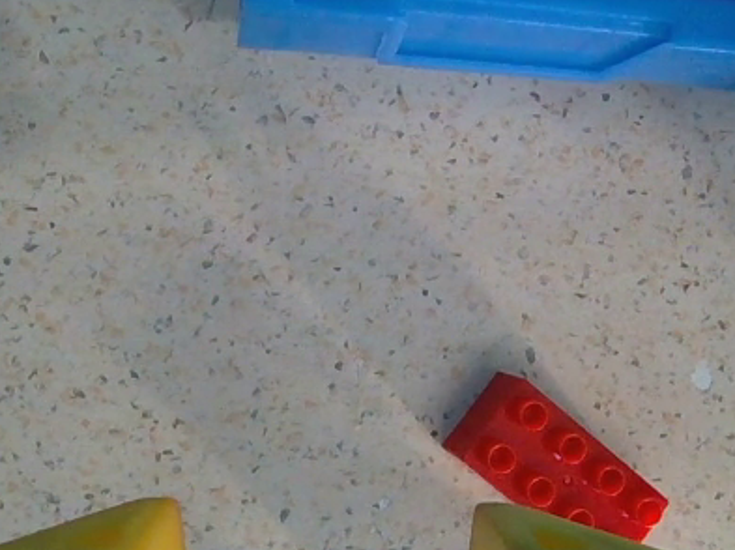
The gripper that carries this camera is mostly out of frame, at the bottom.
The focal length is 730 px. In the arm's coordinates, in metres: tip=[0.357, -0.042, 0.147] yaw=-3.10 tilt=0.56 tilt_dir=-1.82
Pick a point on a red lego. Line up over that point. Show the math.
Red lego: at (554, 457)
Spot straight below the gripper: (252, 410)
Gap right in the image ≈ 0.091 m
Gap up in the image ≈ -0.014 m
Image right, in the arm's axes = (cos(yaw), sin(yaw)) = (cos(-3.10), sin(-3.10)) = (-0.999, -0.042)
Image up, in the arm's axes = (-sin(yaw), cos(yaw)) = (0.042, -0.999)
Move = gap right * image right + gap up * image up = 0.091 * (-0.999, -0.042) + (-0.014) * (0.042, -0.999) = (-0.091, 0.010) m
New position = tip + move = (0.357, -0.042) + (-0.091, 0.010) = (0.266, -0.032) m
Distance to move = sqrt((-0.091)^2 + 0.010^2) = 0.092 m
Lined up before moving (within 0.02 m)? 0.092 >= 0.02, so no
